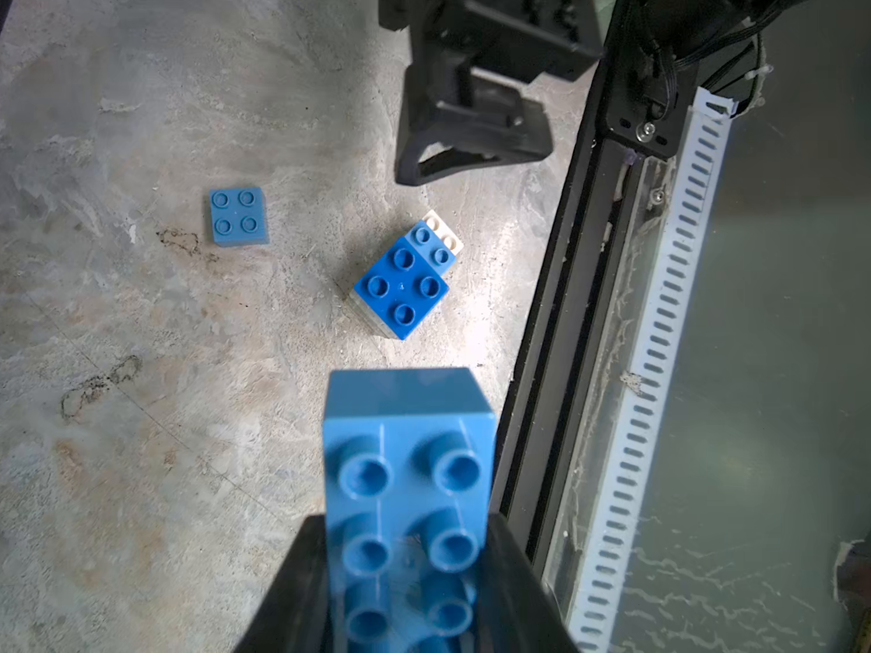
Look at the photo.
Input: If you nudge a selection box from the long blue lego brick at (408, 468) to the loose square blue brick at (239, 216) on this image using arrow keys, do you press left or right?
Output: left
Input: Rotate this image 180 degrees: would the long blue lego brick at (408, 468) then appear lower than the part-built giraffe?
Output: no
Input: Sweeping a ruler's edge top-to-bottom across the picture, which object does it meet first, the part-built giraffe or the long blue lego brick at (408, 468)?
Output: the part-built giraffe
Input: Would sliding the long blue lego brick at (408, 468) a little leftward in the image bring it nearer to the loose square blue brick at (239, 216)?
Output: yes
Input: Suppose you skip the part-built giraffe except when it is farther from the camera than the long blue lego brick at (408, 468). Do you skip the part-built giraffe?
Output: no
